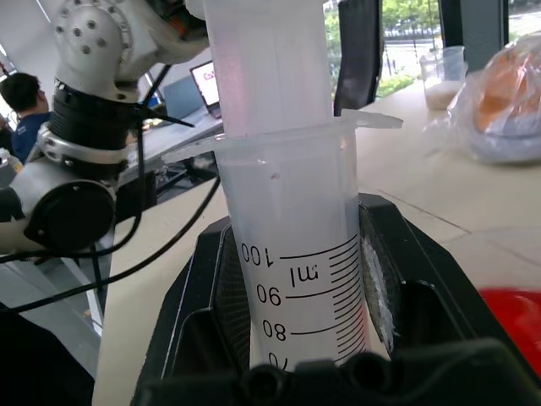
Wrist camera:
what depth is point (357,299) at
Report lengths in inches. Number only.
3.3
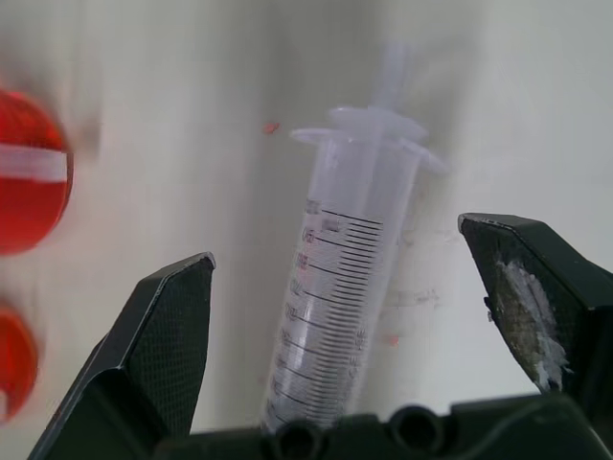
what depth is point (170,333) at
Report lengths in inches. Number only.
2.9
